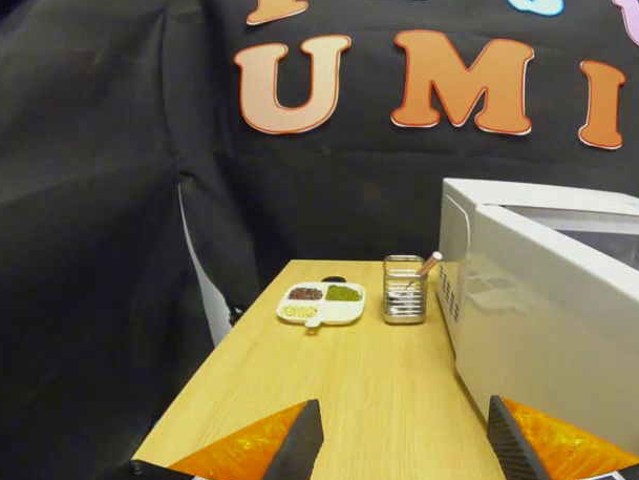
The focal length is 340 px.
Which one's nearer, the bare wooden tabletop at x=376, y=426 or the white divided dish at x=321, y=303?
the bare wooden tabletop
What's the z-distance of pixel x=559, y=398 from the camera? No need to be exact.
18 cm
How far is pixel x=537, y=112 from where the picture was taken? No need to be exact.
69 cm
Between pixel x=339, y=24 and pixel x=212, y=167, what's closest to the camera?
pixel x=339, y=24
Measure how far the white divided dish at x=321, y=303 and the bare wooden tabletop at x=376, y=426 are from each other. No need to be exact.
32 cm
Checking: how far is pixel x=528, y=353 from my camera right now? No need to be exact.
23 cm
